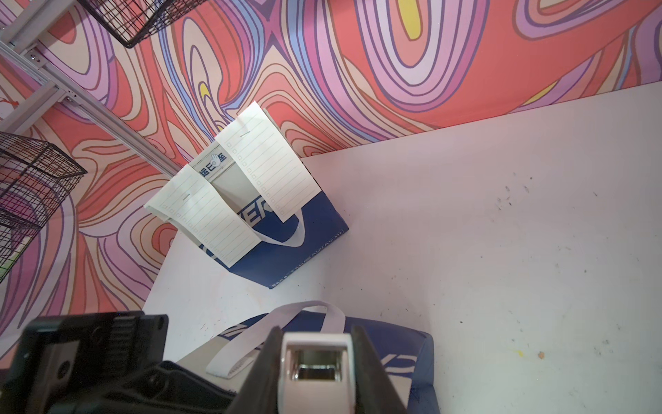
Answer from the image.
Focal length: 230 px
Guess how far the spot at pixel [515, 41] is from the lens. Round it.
around 37 cm
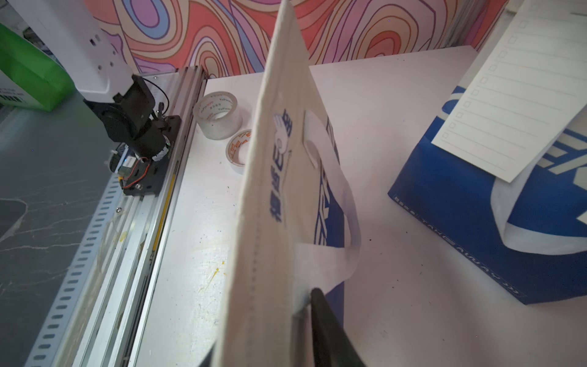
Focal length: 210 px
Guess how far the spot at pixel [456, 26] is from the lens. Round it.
around 55 cm
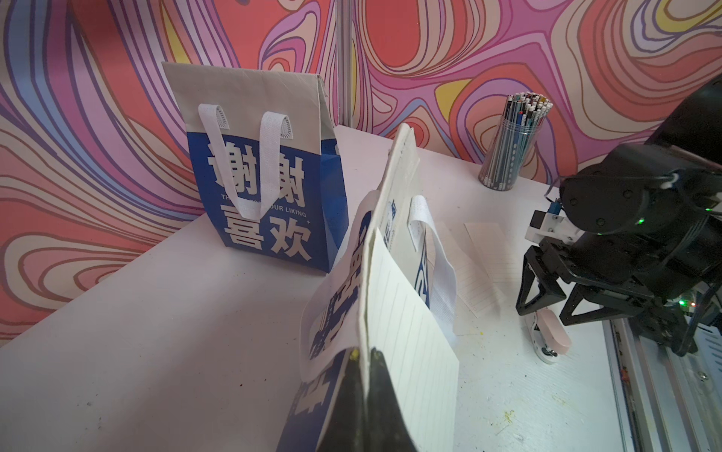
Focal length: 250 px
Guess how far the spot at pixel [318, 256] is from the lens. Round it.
around 39 cm
